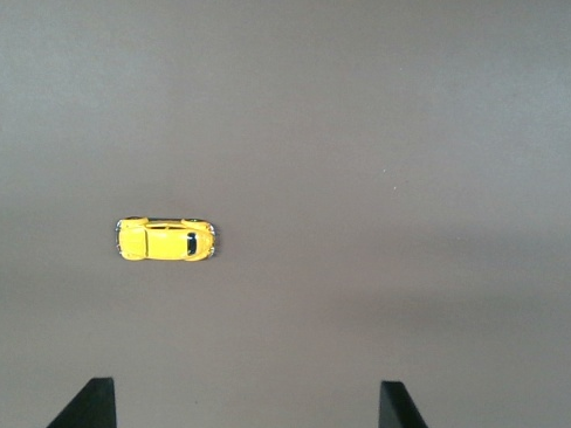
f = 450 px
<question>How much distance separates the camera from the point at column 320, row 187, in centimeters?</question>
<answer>52 centimeters</answer>
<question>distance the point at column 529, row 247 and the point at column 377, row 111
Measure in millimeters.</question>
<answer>241 millimeters</answer>
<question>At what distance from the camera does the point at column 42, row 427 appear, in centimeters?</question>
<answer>56 centimeters</answer>
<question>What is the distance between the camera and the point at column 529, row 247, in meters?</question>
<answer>0.53 meters</answer>
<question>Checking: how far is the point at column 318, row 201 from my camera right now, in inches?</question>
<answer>20 inches</answer>
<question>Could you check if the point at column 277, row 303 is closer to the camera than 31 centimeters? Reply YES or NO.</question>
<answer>NO</answer>
